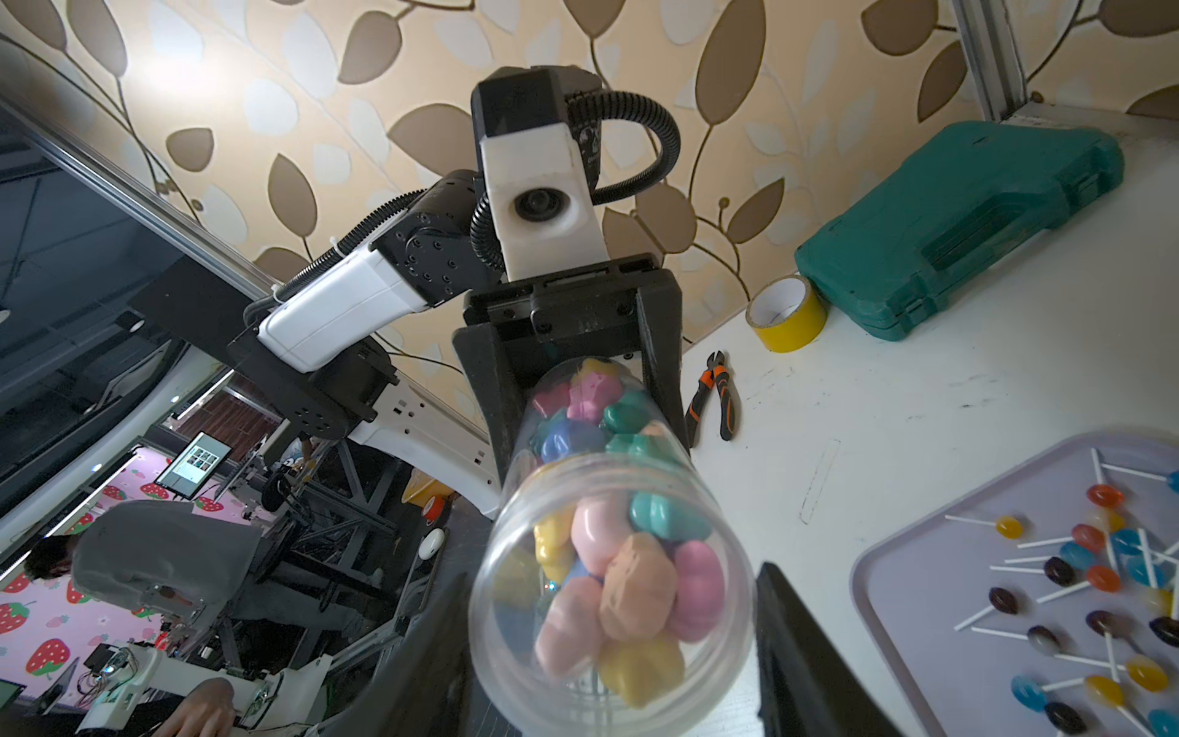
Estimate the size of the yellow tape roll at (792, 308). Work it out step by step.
True size ≈ 9.9 cm
Edges: (767, 285), (806, 344)
Size in pixels = sqrt((806 - 767)^2 + (344 - 285)^2) = 71 px
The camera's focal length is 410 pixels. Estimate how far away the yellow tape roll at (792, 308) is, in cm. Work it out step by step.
Distance from the camera = focal length * true size / size in pixels = 410 * 9.9 / 71 = 57.2 cm
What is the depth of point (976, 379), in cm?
36.8
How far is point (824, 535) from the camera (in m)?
0.381
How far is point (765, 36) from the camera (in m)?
0.529
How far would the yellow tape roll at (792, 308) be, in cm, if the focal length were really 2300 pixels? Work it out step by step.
Distance from the camera = focal length * true size / size in pixels = 2300 * 9.9 / 71 = 320.7 cm
